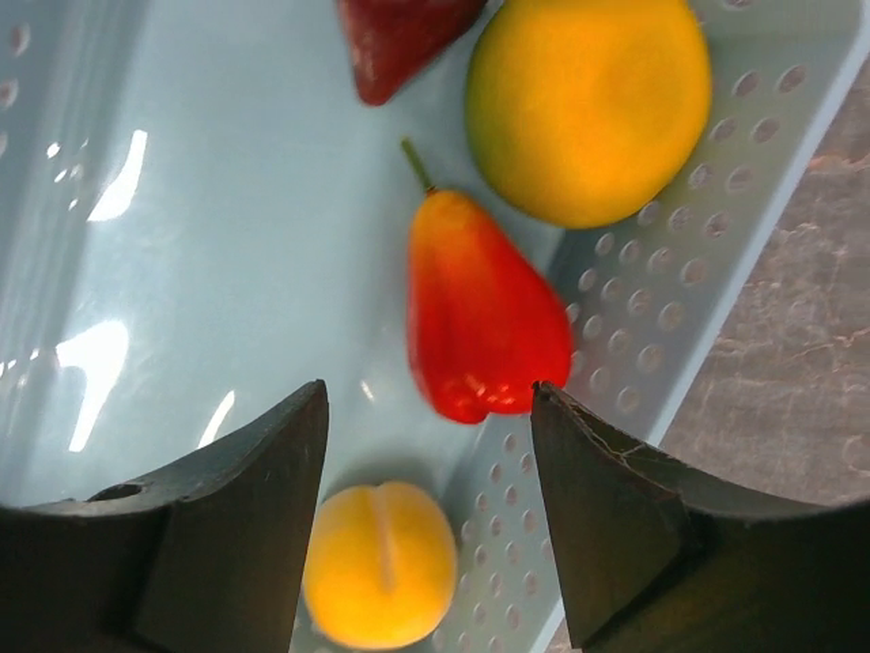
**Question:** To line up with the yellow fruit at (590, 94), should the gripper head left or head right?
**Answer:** right

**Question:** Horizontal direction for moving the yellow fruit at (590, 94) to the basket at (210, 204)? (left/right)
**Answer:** left

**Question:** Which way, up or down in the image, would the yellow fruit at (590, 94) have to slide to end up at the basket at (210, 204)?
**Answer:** down

